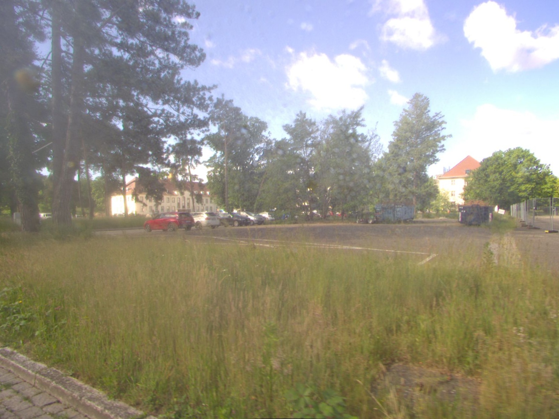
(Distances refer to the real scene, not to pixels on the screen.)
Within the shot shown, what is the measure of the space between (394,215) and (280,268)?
1098 inches

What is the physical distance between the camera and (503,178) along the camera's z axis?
65282 mm

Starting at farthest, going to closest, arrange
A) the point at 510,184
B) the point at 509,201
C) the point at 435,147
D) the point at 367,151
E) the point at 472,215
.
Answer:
1. the point at 435,147
2. the point at 509,201
3. the point at 510,184
4. the point at 367,151
5. the point at 472,215

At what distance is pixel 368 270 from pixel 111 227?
3438 centimetres

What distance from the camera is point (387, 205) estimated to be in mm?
31349

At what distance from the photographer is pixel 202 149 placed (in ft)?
69.7

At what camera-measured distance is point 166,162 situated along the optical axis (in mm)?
21096

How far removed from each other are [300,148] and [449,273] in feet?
96.9

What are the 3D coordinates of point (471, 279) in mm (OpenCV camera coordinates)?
(2763, 974, 4880)

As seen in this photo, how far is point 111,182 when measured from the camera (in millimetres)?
76195

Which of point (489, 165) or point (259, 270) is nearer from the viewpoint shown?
point (259, 270)

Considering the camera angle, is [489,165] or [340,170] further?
[489,165]

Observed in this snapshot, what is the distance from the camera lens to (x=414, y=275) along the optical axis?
4878 millimetres

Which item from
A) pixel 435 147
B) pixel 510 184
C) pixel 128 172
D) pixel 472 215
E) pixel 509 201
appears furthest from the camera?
pixel 435 147

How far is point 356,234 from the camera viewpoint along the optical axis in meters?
18.0

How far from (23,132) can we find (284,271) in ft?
53.1

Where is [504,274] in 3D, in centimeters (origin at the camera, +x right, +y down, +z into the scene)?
(321, 89, 483)

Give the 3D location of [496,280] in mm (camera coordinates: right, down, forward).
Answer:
(2904, 910, 4534)

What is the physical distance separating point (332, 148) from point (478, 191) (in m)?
62.1

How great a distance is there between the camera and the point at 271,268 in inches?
229

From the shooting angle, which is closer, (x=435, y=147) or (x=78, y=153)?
(x=78, y=153)

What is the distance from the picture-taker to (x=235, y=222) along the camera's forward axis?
32898 millimetres

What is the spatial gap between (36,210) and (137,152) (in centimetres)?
593
